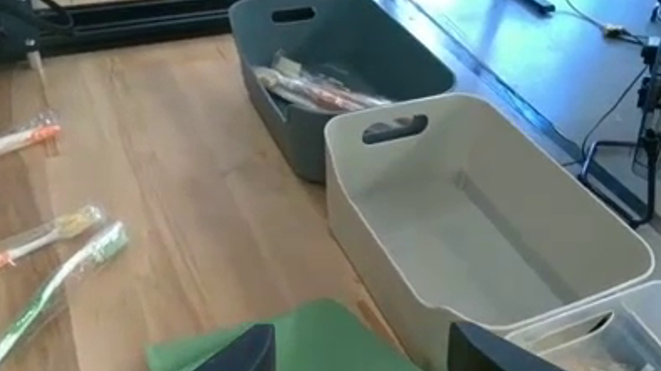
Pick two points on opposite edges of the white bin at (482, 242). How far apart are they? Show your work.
True size: about 15.4 cm
Edges: (356, 269), (556, 163)
Size in the image = sqrt((556 - 356)^2 + (269 - 163)^2) = 226 px
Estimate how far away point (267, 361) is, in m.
0.091
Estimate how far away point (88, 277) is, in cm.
36.6
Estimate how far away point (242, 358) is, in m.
0.086
